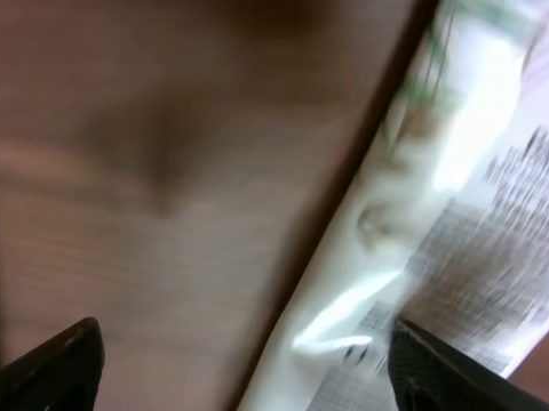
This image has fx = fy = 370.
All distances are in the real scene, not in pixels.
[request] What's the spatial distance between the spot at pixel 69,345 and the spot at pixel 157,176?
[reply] Estimated: 5.0 cm.
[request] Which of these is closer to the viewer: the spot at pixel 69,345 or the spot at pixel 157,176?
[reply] The spot at pixel 69,345, I think.
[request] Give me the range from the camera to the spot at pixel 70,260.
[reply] I'd say 12.2 cm.
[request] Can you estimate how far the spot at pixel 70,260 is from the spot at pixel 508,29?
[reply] 14.1 cm or so.
